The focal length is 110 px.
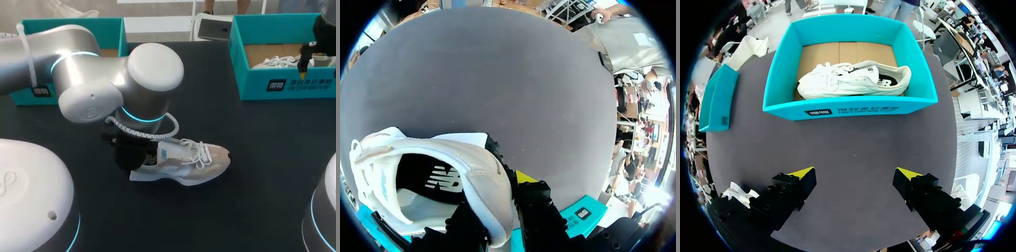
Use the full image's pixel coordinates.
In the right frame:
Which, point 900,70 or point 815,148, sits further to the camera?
point 815,148

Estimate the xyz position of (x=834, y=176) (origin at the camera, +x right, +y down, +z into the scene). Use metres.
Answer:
(-0.063, 0.136, 0.296)

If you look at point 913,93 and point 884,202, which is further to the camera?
point 884,202

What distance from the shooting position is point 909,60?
262 mm

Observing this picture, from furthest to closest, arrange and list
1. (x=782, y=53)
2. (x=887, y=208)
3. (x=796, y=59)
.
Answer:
(x=887, y=208), (x=796, y=59), (x=782, y=53)

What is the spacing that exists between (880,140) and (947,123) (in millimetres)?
334

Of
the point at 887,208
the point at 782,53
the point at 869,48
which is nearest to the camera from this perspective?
the point at 782,53

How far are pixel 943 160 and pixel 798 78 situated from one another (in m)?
0.629

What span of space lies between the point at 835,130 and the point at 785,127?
15.7 centimetres

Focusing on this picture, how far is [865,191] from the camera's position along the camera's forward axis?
302 mm

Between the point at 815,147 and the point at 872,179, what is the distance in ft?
0.634

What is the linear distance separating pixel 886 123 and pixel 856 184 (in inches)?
8.04

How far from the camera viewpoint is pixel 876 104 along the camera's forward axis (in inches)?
8.20

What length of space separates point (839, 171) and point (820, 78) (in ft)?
0.833

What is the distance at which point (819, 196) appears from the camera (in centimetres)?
28.6

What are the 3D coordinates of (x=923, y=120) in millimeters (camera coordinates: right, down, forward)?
(239, -31, 338)

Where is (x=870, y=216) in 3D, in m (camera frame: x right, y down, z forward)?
(0.051, 0.306, 0.296)

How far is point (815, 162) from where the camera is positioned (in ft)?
0.963

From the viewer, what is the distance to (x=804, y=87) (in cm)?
23.8

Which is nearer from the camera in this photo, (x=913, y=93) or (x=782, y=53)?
(x=782, y=53)

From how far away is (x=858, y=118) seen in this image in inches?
12.38

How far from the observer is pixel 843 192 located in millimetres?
295

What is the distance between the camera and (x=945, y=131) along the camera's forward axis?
349 mm
